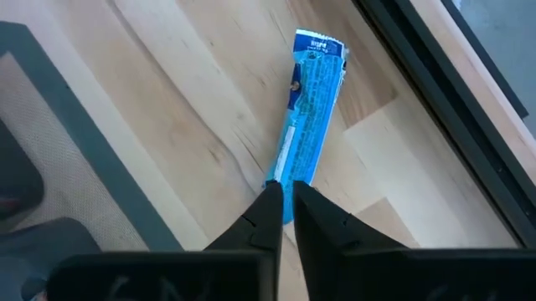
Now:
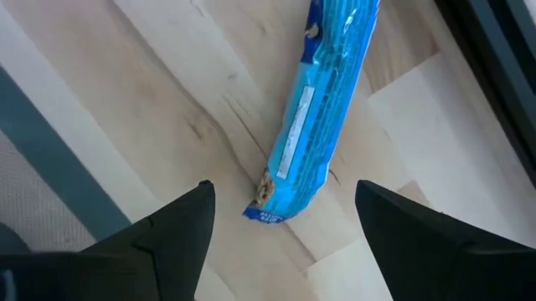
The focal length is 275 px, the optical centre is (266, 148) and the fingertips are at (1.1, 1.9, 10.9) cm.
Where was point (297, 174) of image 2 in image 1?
[285, 190]
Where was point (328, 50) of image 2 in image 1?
[304, 100]
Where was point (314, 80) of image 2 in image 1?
[295, 122]
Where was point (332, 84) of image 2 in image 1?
[308, 124]
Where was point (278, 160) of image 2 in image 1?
[271, 179]
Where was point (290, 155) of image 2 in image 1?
[279, 176]
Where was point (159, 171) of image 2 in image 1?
[188, 186]
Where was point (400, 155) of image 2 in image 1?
[372, 178]
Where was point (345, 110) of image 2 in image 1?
[321, 143]
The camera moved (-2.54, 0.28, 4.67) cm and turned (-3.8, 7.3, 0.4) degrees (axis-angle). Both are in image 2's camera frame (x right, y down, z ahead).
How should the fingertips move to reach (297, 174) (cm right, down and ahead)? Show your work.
Same point in image 1: (285, 190)
Lens distortion: small
With the camera's turn undone = (285, 190) rotated by (3.8, -7.3, -0.4) degrees = (250, 171)
Parallax in x = 250 - 297 = -47 px
Pixels from centre = 250 - 266 = -16 px
Depth = (focal length × move right - pixels from centre × move ahead) / parallax = (275 × (-2.54) - (-16) × 4.67) / (-47) = (-698.5 - (-74.72)) / (-47) = -623.78 / (-47) = 13.3 cm
Right of the camera = (x - centre x) × depth / focal length = (297 - 266) × 13.3 / 275 = 1.5 cm
Down from the camera = (y - centre y) × depth / focal length = (174 - 148) × 13.3 / 275 = 1.3 cm
Offset = (right, down, depth) - fingertips = (1.5, 1.3, 13.3) - (1.1, 1.9, 10.9) = (0.4, -0.6, 2.4) cm
Between the fingers? no
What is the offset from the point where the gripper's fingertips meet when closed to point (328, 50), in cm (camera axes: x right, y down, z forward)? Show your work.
Same point in image 1: (304, 100)
Lens distortion: small
With the camera's turn undone = (304, 100) rotated by (3.8, -7.3, -0.4) degrees = (269, 81)
Parallax in x = 269 - 328 = -59 px
Pixels from centre = 269 - 266 = 3 px
Depth = (focal length × move right - pixels from centre × move ahead) / parallax = (275 × (-2.54) - 3 × 4.67) / (-59) = (-698.5 - 14.01) / (-59) = -712.51 / (-59) = 12.1 cm
Right of the camera = (x - centre x) × depth / focal length = (328 - 266) × 12.1 / 275 = 2.7 cm
Down from the camera = (y - centre y) × depth / focal length = (50 - 148) × 12.1 / 275 = -4.3 cm
Offset = (right, down, depth) - fingertips = (2.7, -4.3, 12.1) - (1.1, 1.9, 10.9) = (1.6, -6.2, 1.2) cm
Between the fingers? no
